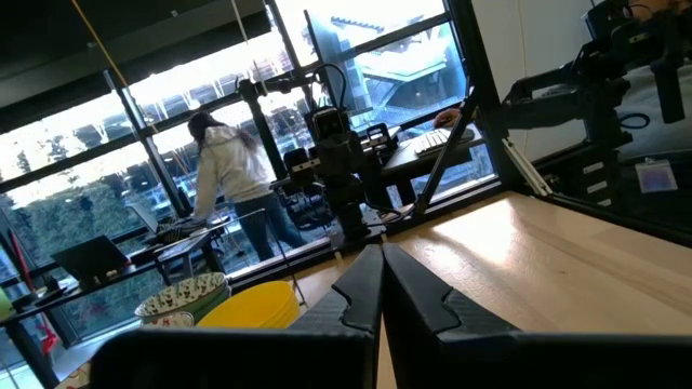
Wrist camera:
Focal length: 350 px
Prompt: How far is the spot at pixel (109,227) from me, looking through this camera?
A) 6.0 feet
B) 3.4 feet
C) 2.0 feet
D) 10.4 feet
Response: D

Prompt: What's the depth to the spot at pixel (163,82)?
A) 9.9 feet
B) 6.5 feet
Response: A

Prompt: From where the camera sits, does the spot at pixel (58,260) lie nearer than the spot at pixel (306,66)?
A) No
B) Yes
Response: B

Prompt: Who's farther from the camera here, the spot at pixel (281,270) or the spot at pixel (212,104)?
A) the spot at pixel (281,270)
B) the spot at pixel (212,104)
Response: B

